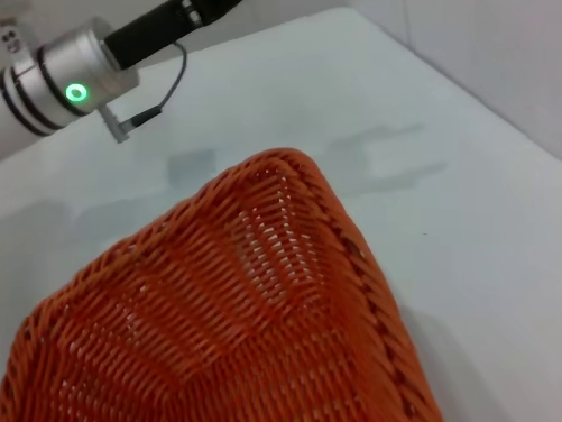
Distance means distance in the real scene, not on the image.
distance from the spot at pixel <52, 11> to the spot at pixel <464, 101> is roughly 54.2cm
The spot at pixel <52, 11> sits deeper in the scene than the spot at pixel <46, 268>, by 31.7cm.
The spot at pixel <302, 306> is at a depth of 44.8cm.
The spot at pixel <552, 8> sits 47.5cm from the camera.
